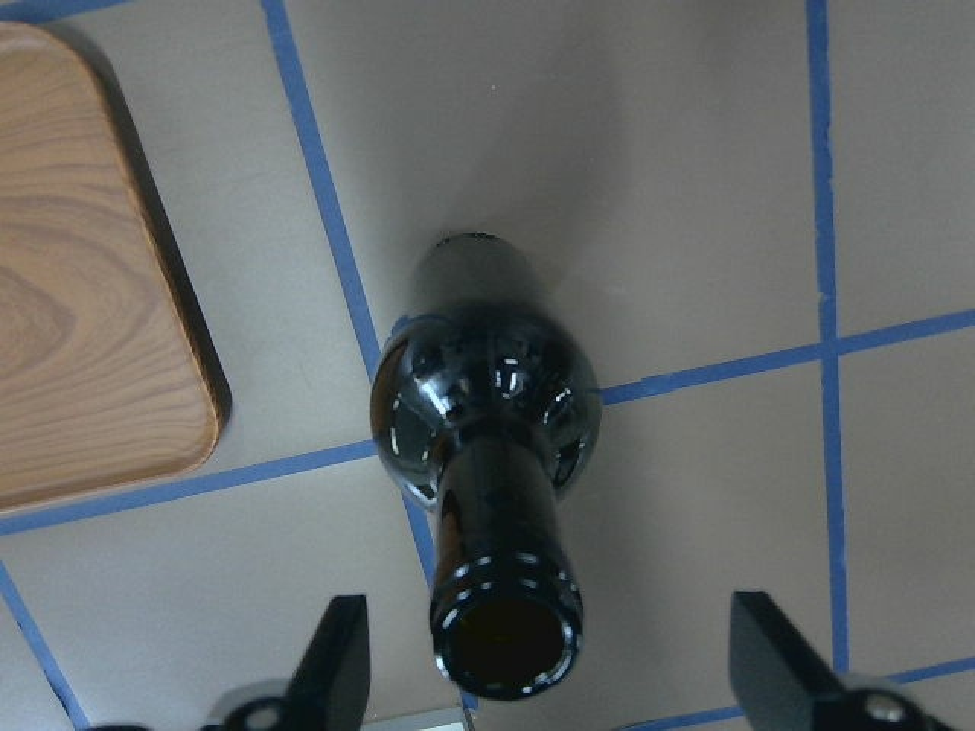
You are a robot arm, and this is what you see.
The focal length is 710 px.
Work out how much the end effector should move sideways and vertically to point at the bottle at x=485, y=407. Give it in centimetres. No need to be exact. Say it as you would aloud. Left by one centimetre and up by four centimetres
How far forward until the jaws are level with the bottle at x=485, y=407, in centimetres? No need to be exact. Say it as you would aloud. Four centimetres
